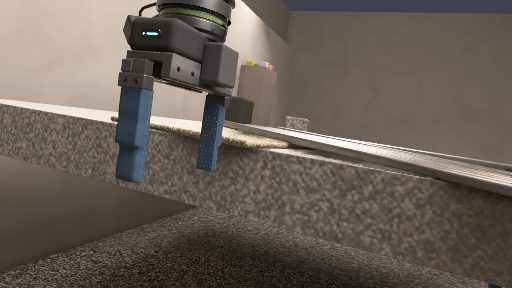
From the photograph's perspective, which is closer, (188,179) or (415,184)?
(415,184)

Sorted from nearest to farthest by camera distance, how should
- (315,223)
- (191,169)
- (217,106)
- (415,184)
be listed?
(217,106) → (415,184) → (315,223) → (191,169)

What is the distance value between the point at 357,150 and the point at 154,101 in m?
1.78

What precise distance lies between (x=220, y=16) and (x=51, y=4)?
1459 millimetres

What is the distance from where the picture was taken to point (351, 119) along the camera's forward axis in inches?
207.99

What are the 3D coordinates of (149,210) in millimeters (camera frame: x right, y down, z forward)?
(-703, 439, 2227)

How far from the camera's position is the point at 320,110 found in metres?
5.46

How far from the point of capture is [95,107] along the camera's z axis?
1.70m

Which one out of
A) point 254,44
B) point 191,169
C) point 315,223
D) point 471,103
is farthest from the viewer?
point 471,103

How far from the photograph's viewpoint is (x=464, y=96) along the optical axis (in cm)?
471.5

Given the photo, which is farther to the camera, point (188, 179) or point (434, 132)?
point (434, 132)

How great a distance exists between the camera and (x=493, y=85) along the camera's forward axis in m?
4.59

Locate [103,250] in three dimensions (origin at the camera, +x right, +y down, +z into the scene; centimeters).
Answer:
(-78.5, 54.8, 173.7)

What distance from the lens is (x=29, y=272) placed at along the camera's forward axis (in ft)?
4.67

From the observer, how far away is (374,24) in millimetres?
5153

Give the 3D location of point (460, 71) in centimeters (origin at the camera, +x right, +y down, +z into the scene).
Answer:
(286.8, -101.7, 473.2)

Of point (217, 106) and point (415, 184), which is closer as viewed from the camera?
point (217, 106)

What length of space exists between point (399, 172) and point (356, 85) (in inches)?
198.94

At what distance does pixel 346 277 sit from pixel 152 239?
1.12 metres

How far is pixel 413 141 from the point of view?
16.261 ft

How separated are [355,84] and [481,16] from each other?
1.86 meters

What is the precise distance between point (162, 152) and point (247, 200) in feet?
0.61

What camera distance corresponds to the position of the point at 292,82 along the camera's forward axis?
18.490 ft
